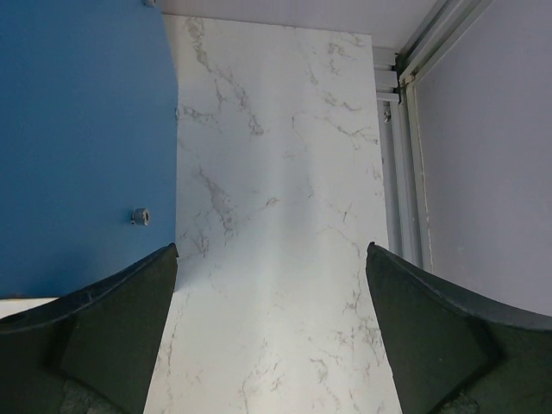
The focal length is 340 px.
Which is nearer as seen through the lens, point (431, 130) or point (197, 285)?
point (197, 285)

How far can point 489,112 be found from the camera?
29.2 cm

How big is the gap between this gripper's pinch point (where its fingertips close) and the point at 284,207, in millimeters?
169

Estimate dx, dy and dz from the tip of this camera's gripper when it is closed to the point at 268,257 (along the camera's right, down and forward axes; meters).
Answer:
(-0.003, 0.024, 0.154)

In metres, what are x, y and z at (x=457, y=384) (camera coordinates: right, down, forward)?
(0.042, 0.040, 0.076)

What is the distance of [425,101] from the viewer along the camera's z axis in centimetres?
38.5

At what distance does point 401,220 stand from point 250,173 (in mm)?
164

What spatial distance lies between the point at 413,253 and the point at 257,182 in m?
0.180

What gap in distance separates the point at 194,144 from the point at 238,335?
177 mm

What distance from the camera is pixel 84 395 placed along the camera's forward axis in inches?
3.09

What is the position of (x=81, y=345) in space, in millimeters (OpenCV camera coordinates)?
(-44, 32, 77)

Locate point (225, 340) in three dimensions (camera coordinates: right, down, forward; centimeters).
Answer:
(-4.1, 11.1, 28.2)

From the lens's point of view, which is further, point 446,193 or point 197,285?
point 446,193

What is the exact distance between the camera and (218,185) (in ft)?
1.025

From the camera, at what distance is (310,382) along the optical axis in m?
0.283

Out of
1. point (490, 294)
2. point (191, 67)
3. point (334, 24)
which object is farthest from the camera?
point (334, 24)

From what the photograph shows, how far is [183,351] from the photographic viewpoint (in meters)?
0.275

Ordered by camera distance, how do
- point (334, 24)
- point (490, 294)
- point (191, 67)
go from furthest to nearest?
point (334, 24), point (191, 67), point (490, 294)

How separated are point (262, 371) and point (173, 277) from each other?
0.173 meters

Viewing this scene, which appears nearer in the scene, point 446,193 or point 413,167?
point 446,193

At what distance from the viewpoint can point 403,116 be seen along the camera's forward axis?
0.390 metres

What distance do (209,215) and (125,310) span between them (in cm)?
20.7

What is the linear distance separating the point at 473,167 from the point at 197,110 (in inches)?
10.52

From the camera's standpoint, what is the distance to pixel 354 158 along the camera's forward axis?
13.31 inches

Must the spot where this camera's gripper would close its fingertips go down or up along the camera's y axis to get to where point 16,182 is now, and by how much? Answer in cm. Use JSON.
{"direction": "up", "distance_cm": 2.8}

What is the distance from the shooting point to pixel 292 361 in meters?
0.285

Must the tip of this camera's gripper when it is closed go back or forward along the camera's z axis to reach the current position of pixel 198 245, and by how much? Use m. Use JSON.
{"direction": "forward", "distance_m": 0.148}
